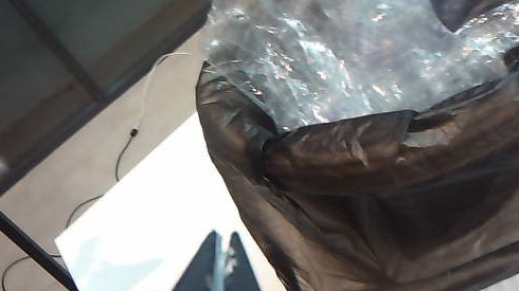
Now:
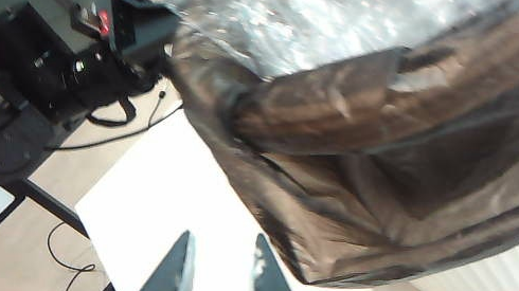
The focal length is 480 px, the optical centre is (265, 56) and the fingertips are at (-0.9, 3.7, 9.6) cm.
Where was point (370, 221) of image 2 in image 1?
[372, 259]
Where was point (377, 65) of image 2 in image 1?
[391, 124]
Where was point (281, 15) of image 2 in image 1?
[300, 73]
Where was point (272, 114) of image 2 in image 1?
[300, 158]
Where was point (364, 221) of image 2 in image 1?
[367, 259]
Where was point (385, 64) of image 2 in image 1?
[397, 123]
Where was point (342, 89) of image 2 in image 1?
[361, 141]
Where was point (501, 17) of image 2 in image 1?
[490, 94]
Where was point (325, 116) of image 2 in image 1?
[347, 163]
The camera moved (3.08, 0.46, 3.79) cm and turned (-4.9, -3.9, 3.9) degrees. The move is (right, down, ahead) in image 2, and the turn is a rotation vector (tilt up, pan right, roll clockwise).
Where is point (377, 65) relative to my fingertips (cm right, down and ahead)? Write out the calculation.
In image 1: (391, 124)
Lens distortion: small
Corrected for the turn = (391, 124) rotated by (4.9, 3.9, -3.9) degrees = (429, 74)
Parallax in x = 429 - 377 = 52 px
Pixels from centre = 429 - 265 = 164 px
Depth = (focal length × move right - pixels from centre × move ahead) / parallax = (480 × 3.08 - 164 × 3.79) / 52 = (1478.4 - 621.56) / 52 = 856.84 / 52 = 16.5 cm
Right of the camera = (x - centre x) × depth / focal length = (377 - 265) × 16.5 / 480 = 3.9 cm
Down from the camera = (y - centre y) × depth / focal length = (65 - 56) × 16.5 / 480 = 0.3 cm
Offset = (right, down, depth) - fingertips = (3.9, 0.3, 16.5) - (-0.9, 3.7, 9.6) = (4.8, -3.4, 6.9) cm
Between the fingers? no
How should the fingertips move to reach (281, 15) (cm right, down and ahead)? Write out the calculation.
In image 1: (300, 73)
Lens distortion: small
Corrected for the turn = (300, 73) rotated by (4.9, 3.9, -3.9) degrees = (333, 28)
Parallax in x = 333 - 281 = 52 px
Pixels from centre = 333 - 265 = 68 px
Depth = (focal length × move right - pixels from centre × move ahead) / parallax = (480 × 3.08 - 68 × 3.79) / 52 = (1478.4 - 257.72) / 52 = 1220.68 / 52 = 23.5 cm
Right of the camera = (x - centre x) × depth / focal length = (281 - 265) × 23.5 / 480 = 0.8 cm
Down from the camera = (y - centre y) × depth / focal length = (15 - 56) × 23.5 / 480 = -2.0 cm
Offset = (right, down, depth) - fingertips = (0.8, -2.0, 23.5) - (-0.9, 3.7, 9.6) = (1.7, -5.7, 13.9) cm
Between the fingers? no
